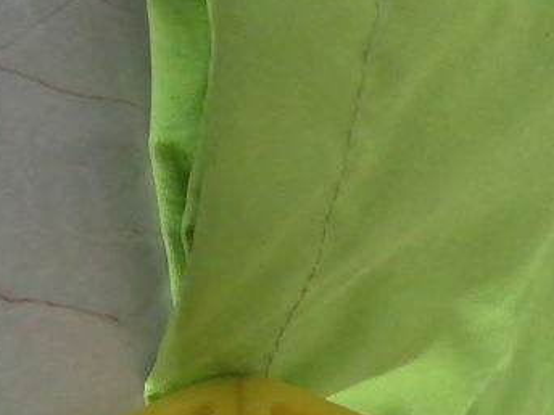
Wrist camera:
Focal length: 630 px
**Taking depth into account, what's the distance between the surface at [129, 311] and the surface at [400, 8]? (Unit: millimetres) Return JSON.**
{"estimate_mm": 54}

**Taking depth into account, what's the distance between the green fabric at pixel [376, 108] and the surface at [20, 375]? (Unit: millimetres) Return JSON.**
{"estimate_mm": 57}

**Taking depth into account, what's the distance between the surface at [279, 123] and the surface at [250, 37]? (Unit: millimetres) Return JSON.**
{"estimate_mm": 12}

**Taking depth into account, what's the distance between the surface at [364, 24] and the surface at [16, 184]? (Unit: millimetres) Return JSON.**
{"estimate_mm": 47}

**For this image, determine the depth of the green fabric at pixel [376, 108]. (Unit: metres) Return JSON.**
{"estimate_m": 0.088}

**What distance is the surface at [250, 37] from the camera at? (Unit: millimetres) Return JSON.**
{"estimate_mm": 74}

